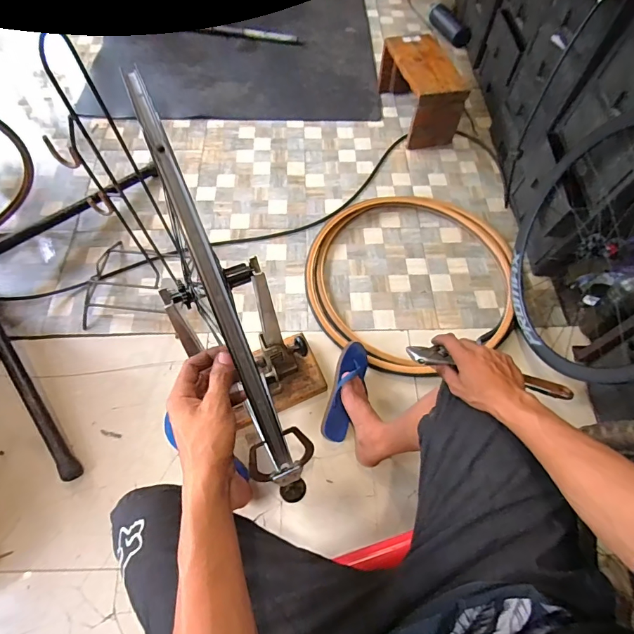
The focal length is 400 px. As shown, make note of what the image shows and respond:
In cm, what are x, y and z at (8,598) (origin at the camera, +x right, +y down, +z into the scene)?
(-67.6, 61.8, 88.5)

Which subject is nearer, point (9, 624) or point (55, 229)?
point (9, 624)

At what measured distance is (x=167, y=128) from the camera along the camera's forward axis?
165.0cm

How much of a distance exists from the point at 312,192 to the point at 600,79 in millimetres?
881

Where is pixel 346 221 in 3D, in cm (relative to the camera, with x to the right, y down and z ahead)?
(10.5, -33.7, 141.9)

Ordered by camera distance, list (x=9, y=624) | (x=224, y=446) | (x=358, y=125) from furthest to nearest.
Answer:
(x=358, y=125) → (x=9, y=624) → (x=224, y=446)

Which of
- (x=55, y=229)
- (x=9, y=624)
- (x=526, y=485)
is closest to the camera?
(x=526, y=485)

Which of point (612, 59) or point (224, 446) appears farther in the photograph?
point (612, 59)

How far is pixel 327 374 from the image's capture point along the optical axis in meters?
1.123

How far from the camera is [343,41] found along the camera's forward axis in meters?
1.882

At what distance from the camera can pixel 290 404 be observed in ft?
3.421

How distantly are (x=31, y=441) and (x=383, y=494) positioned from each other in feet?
3.035

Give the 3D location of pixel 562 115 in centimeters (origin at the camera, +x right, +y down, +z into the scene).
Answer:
(73.8, -60.5, 121.3)

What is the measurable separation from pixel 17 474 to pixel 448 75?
182.1cm

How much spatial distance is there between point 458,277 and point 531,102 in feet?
2.214

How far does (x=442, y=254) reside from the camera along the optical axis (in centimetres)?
137.4

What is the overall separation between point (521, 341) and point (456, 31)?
63.69 inches

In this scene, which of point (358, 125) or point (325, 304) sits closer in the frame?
point (325, 304)

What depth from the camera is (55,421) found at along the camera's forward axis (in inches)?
42.21

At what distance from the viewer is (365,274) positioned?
1.312m

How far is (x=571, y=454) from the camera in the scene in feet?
1.495

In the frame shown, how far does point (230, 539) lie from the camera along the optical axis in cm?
38.1

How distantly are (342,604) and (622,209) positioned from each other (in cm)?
103.3
